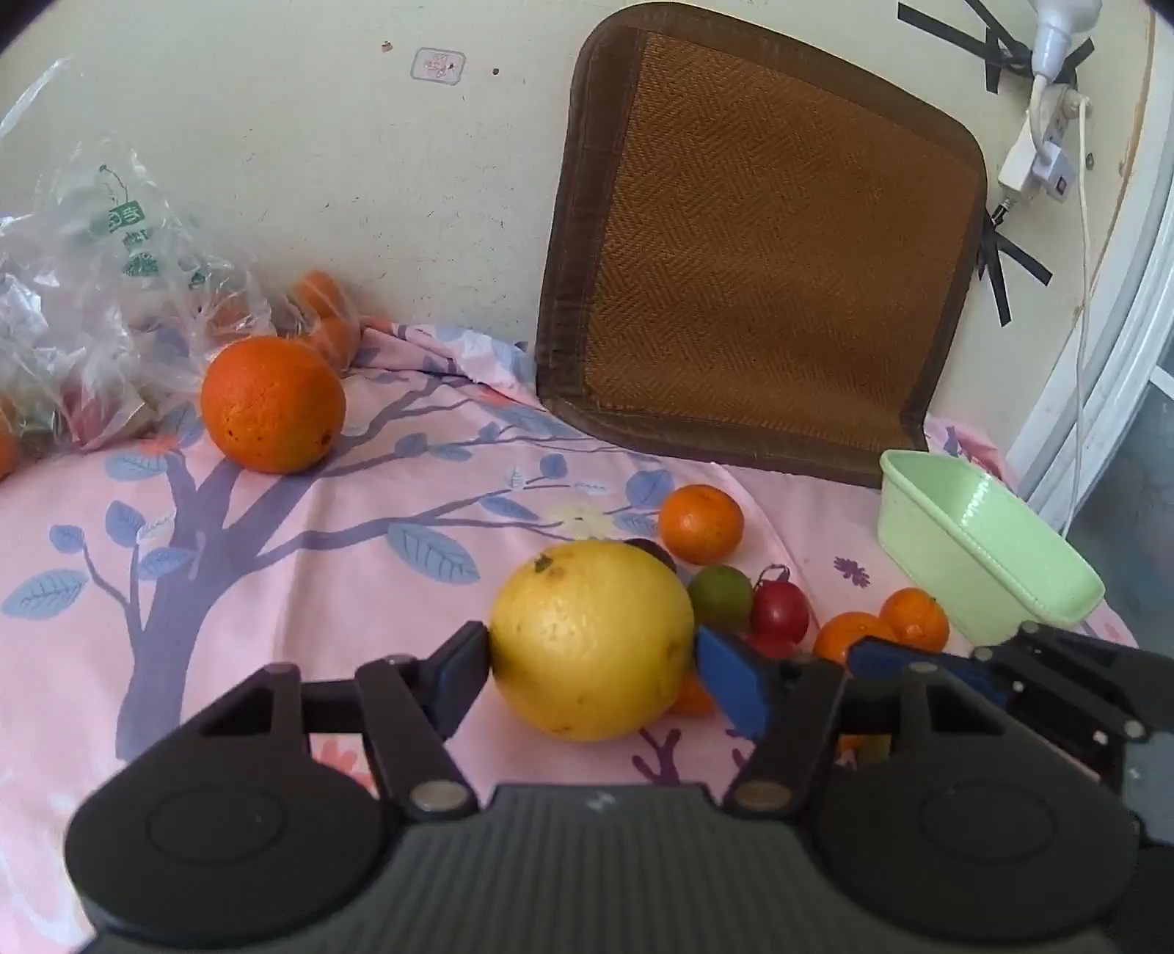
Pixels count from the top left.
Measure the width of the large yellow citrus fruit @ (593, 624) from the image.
Around 5.4 centimetres

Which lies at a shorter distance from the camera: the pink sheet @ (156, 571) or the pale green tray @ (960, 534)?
The pink sheet

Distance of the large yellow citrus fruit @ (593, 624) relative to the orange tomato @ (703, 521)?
Around 12.8 centimetres

